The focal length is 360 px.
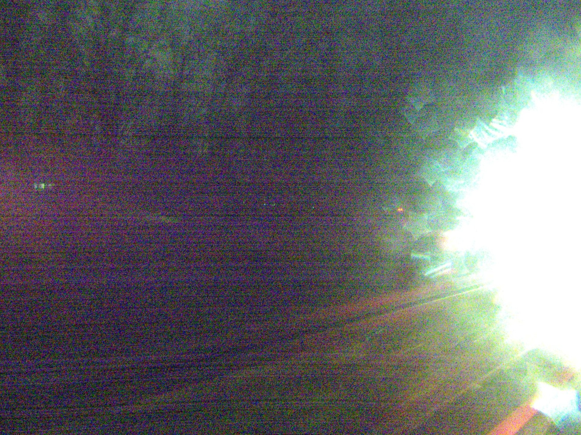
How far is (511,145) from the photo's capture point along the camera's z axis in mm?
35279

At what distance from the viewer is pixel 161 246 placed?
4618 millimetres

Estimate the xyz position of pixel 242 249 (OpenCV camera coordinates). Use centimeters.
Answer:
(-66, 43, 504)

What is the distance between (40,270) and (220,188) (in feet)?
8.54

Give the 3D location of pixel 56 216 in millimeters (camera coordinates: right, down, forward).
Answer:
(-2418, -5, 3803)

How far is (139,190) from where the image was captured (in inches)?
186

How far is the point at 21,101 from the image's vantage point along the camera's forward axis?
12.8 ft

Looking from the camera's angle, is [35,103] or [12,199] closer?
[12,199]

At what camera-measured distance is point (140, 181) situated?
424cm

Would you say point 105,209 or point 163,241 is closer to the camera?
point 105,209

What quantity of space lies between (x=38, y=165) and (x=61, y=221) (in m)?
0.56

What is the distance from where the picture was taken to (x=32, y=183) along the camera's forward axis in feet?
12.4

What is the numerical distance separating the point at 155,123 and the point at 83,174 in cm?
127

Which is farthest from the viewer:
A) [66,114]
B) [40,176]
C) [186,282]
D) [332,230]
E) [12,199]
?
[186,282]

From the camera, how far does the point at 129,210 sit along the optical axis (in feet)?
13.7

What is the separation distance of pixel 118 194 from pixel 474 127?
35.0 m

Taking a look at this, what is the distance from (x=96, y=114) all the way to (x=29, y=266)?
5.95 ft

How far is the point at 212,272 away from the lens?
902 cm

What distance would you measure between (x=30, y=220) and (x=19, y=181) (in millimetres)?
377

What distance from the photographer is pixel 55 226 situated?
3.63 metres

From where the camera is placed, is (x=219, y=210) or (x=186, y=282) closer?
(x=219, y=210)

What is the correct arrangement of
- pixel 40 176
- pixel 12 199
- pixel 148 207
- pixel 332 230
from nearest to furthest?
pixel 12 199 → pixel 40 176 → pixel 148 207 → pixel 332 230

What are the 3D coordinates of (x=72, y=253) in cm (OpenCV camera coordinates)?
(-205, 32, 346)
